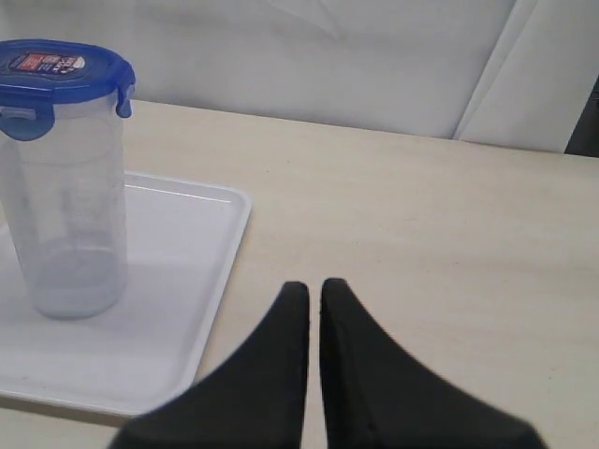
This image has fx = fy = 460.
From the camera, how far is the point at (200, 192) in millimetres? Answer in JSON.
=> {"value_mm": 502}
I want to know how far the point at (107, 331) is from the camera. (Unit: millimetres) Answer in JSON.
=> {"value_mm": 342}
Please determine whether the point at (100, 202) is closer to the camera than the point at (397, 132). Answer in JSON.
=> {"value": true}
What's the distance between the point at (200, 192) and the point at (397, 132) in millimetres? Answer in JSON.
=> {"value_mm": 371}
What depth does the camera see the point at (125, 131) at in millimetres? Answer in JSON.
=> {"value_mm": 608}
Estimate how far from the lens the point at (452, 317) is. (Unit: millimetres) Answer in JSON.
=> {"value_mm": 404}
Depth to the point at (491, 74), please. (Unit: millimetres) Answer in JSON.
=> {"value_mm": 670}
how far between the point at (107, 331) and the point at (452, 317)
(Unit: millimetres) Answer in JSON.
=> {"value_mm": 282}
